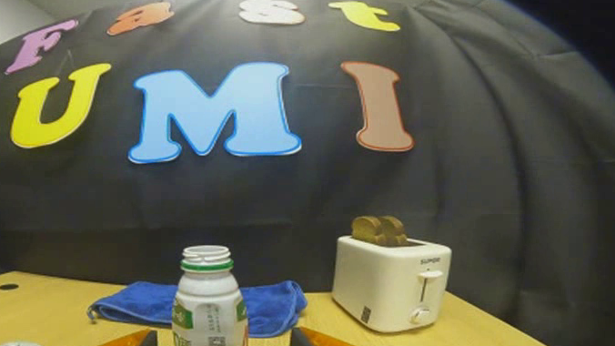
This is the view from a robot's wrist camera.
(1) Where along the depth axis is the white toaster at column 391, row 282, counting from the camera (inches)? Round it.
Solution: roughly 15 inches
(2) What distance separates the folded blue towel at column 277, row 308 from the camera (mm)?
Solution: roughly 434 millimeters
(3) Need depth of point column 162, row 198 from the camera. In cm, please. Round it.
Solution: roughly 57 centimeters
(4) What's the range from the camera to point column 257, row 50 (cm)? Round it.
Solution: roughly 66 centimeters
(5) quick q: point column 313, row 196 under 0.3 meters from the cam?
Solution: no
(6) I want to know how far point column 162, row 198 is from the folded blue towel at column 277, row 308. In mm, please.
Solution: roughly 349 millimeters
